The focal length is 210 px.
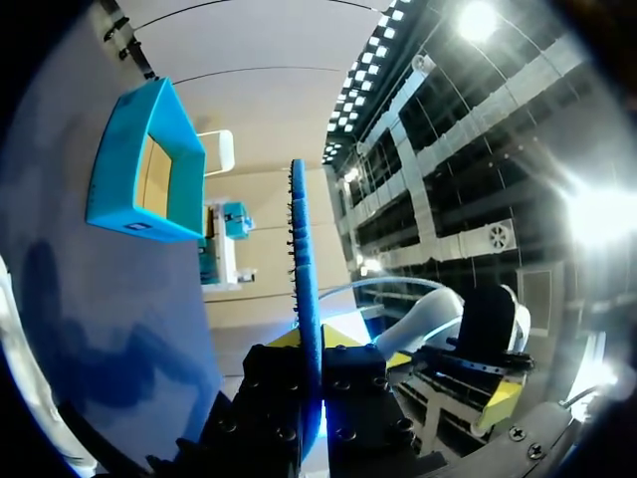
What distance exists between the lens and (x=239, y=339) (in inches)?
74.81

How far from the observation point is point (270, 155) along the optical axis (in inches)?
103.98

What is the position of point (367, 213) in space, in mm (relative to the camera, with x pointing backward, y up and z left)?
(-6278, 937, -1569)

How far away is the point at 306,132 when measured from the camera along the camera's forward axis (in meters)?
2.346

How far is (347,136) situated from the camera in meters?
6.101

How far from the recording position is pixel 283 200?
2544mm

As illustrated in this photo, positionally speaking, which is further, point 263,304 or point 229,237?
point 263,304

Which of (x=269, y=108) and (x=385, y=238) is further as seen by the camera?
(x=385, y=238)

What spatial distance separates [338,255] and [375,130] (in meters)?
4.570

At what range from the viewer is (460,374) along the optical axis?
152 millimetres

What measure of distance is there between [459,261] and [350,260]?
3662 millimetres

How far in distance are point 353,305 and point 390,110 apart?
4.911 metres

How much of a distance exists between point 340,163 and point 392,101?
3068mm

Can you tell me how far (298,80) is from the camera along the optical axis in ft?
5.052

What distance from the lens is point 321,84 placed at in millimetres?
1627

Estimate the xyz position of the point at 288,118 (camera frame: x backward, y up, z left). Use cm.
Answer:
(-206.8, 143.0, 32.1)

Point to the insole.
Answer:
[301, 270]

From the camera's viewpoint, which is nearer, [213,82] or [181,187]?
[181,187]
